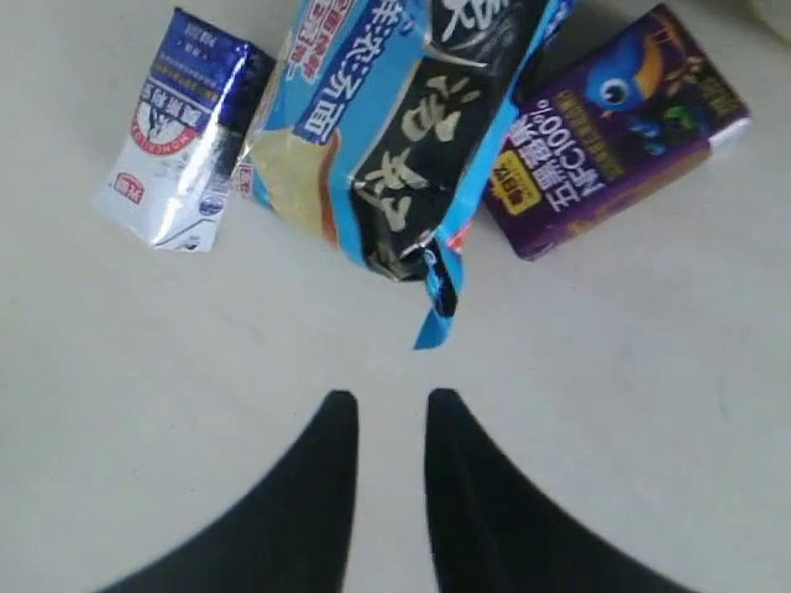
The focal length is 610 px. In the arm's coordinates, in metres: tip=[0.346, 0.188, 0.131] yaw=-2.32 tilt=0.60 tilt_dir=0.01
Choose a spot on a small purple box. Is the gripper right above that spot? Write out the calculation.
Small purple box: at (644, 108)
Spot straight below the gripper: (530, 373)
Error right in the picture ≈ 0.043 m
Error up in the picture ≈ 0.093 m
Picture right, in the arm's axes = (cos(yaw), sin(yaw)) = (cos(-2.32), sin(-2.32)) = (-0.681, -0.732)
Picture up, in the arm's axes = (-sin(yaw), cos(yaw)) = (0.732, -0.681)
Move = error right · picture right + error up · picture up = 0.043 · (-0.681, -0.732) + 0.093 · (0.732, -0.681) = (0.039, -0.095) m
New position = tip + move = (0.346, 0.188) + (0.039, -0.095) = (0.385, 0.093) m
Length of the move = √(0.039² + (-0.095)²) = 0.103 m
Lined up (within 0.02 m)? 0.103 ≥ 0.02, so no
